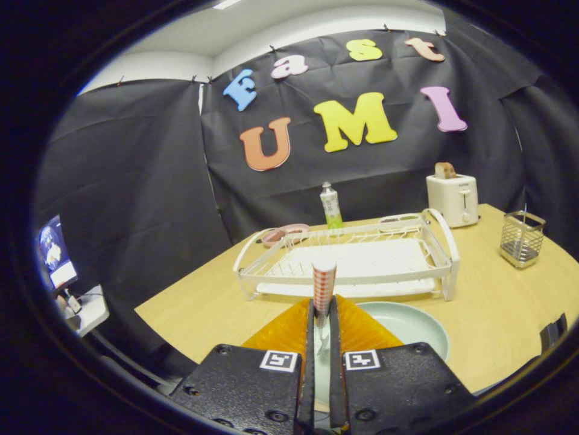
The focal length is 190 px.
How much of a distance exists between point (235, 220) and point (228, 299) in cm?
74.9

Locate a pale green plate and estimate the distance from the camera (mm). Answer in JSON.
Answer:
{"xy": [415, 326], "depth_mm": 195}

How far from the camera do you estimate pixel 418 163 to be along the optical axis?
2.300 feet

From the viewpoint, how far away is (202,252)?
966mm

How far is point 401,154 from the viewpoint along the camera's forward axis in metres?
0.73

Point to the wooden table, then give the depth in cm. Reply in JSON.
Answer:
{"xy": [204, 302], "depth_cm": 41.9}

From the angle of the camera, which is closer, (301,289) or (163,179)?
(301,289)

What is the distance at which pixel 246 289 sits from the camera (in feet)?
1.42

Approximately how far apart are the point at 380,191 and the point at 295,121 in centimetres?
58.9

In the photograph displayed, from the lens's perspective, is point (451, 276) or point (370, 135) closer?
point (451, 276)

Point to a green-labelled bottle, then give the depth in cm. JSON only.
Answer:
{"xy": [330, 205], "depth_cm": 66.9}

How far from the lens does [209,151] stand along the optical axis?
3.541 feet

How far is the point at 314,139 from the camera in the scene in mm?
877

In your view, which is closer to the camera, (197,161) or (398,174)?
(398,174)

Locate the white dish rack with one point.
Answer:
(448, 254)

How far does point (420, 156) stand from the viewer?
691 millimetres

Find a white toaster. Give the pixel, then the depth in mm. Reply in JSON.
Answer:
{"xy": [452, 199], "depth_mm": 422}

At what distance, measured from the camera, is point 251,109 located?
964 mm

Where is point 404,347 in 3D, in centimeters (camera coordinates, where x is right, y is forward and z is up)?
(4.8, 5.5, -6.8)

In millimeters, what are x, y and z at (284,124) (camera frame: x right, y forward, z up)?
(-44, 912, 554)

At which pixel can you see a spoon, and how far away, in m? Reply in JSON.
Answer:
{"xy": [324, 284], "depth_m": 0.108}

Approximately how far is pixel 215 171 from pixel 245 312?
97.5 centimetres

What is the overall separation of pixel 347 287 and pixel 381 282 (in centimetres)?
10.4
